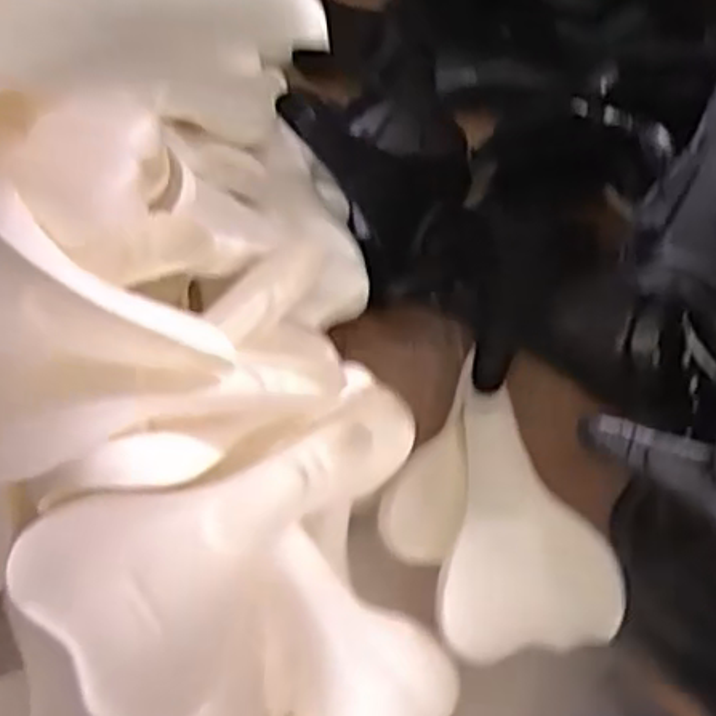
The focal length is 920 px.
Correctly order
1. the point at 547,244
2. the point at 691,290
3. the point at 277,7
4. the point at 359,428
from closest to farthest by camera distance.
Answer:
the point at 277,7 → the point at 359,428 → the point at 691,290 → the point at 547,244

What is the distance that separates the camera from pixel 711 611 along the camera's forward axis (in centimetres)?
77.2

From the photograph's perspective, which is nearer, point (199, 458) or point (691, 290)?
point (199, 458)

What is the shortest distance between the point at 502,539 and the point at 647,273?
0.26 metres

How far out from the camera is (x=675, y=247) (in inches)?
29.53

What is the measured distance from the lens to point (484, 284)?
100.0 centimetres

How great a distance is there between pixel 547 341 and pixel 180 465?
485 mm

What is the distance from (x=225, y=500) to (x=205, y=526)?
22mm

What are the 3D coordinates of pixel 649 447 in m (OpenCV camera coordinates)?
(0.226, 0.070, 0.723)

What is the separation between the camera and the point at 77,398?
1.885 ft

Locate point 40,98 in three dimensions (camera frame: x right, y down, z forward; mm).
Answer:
(-190, -155, 558)

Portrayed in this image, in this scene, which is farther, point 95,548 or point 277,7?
point 95,548

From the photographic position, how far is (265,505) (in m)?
0.65

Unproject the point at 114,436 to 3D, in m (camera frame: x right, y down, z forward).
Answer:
(-0.154, 0.050, 0.578)

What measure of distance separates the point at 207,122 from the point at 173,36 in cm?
43.4

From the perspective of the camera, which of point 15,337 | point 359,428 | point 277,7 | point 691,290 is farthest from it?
point 691,290

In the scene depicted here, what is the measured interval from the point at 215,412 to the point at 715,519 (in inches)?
15.77

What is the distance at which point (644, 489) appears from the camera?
2.653 ft

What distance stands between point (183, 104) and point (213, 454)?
395 millimetres

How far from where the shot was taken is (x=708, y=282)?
0.76 m

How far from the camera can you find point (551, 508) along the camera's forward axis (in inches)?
32.01

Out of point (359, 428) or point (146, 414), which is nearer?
point (146, 414)

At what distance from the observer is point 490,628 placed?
792mm
